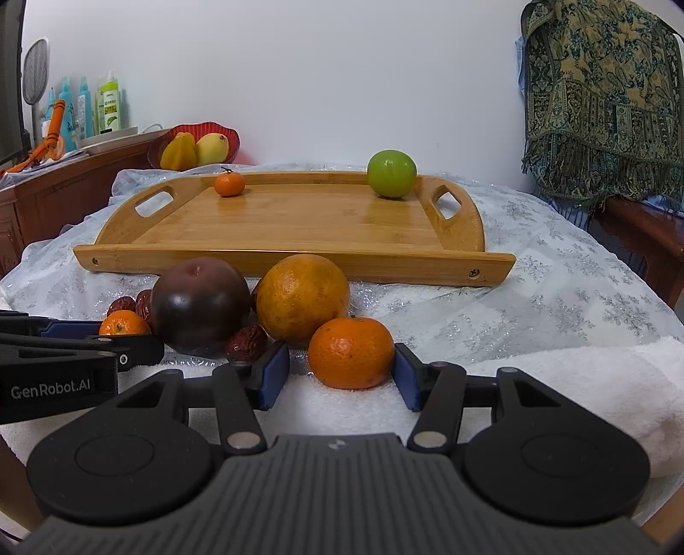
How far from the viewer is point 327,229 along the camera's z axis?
29.3cm

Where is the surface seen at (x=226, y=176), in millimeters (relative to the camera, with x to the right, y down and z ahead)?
(-146, -126, 382)

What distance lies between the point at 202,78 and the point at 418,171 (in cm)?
63.0

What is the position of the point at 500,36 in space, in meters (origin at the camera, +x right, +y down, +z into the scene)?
(0.399, -0.583, 0.547)

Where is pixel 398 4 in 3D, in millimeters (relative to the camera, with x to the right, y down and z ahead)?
(142, -642, 550)

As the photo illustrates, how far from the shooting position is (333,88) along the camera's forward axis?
0.677 m

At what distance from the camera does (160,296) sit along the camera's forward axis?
0.545ft

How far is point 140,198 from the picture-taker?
31.4 cm

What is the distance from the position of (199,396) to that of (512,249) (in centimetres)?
29.6

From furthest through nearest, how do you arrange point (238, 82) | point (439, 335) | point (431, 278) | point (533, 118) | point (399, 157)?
point (238, 82)
point (533, 118)
point (399, 157)
point (431, 278)
point (439, 335)

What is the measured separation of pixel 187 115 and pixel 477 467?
3.109 feet

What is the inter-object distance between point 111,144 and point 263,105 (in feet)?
1.267

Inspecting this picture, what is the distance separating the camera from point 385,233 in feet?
0.933

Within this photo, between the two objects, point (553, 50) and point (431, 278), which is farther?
point (553, 50)

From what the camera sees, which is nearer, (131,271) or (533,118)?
(131,271)

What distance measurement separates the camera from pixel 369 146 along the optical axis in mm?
738

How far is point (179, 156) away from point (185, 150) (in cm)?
1.8

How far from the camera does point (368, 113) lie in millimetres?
698

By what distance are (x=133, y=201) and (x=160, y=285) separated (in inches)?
7.98

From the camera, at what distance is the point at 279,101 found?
0.703m

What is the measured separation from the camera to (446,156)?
722mm

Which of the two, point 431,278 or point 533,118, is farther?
point 533,118

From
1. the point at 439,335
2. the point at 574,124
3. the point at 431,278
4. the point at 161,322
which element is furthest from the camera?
the point at 574,124
